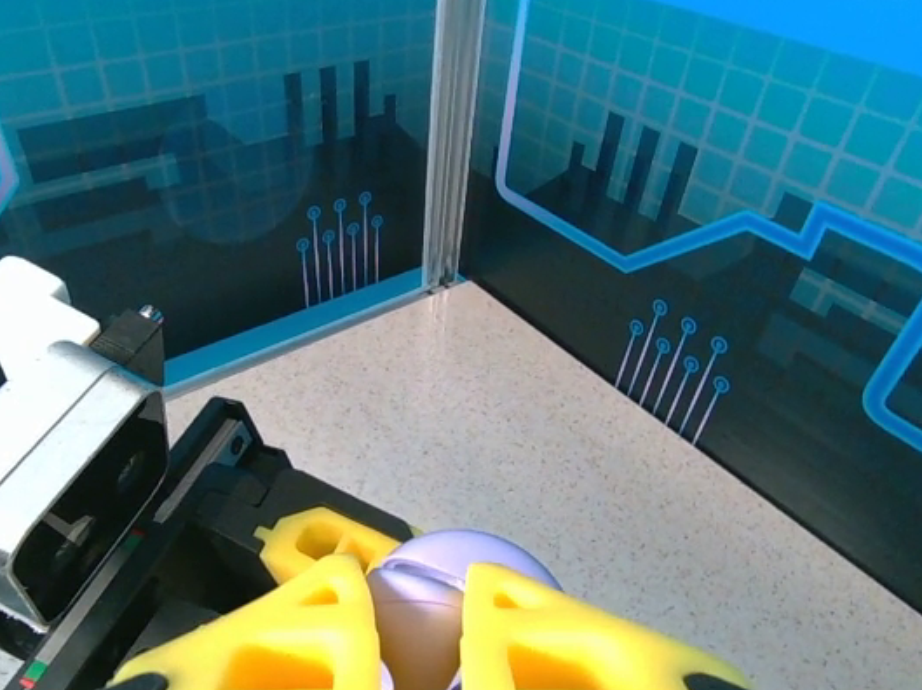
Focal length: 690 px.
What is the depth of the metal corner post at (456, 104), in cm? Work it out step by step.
Actual span ~ 5.4 cm
Endpoints: (431, 103), (475, 106)
Span in pixels = sqrt((475 - 431)**2 + (106 - 103)**2) = 44 px
Distance = focal length * actual span / span in pixels = 690 * 5.4 / 44 = 84.7 cm
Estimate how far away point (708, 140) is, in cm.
61.7
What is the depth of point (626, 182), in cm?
70.5
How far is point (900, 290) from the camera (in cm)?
52.8
